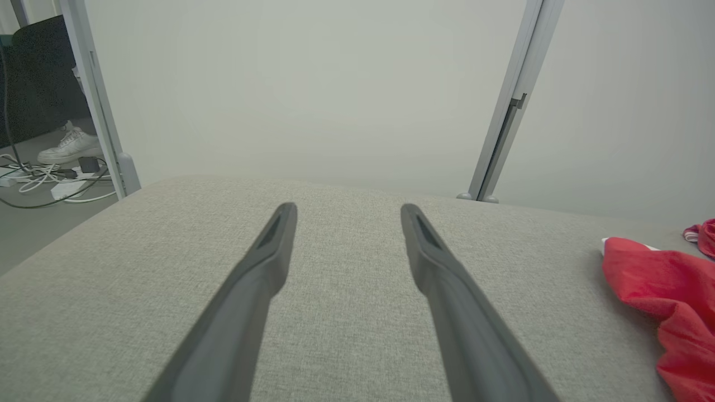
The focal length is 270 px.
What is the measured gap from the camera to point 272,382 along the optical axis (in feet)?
0.579

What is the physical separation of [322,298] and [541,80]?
65.9 cm

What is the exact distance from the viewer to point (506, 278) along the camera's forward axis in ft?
0.889

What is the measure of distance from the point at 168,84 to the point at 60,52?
1079mm

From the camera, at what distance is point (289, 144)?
2.388 ft

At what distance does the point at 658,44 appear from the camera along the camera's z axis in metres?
0.531

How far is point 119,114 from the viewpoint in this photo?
741 millimetres

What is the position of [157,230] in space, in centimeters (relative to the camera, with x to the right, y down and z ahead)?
(-22.6, 4.2, 30.8)

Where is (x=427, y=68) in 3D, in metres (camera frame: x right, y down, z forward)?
(0.156, -0.278, 0.605)

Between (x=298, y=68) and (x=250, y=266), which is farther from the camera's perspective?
(x=298, y=68)

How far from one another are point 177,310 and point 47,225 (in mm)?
1213

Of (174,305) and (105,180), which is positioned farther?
(105,180)

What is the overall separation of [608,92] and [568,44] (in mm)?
149

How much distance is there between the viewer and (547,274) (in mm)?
279

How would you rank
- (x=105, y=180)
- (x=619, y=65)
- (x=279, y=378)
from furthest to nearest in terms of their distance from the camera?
(x=105, y=180) → (x=619, y=65) → (x=279, y=378)

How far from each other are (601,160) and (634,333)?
0.607 meters

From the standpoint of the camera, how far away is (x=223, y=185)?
1.397 ft

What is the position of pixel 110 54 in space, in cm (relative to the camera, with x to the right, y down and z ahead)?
(-61.7, -35.2, 66.1)

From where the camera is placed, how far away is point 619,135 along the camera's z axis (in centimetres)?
62.8

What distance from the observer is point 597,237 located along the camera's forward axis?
35.8cm

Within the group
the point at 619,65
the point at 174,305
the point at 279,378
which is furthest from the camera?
the point at 619,65

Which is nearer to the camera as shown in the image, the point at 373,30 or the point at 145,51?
the point at 373,30

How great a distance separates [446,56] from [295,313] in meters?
0.593
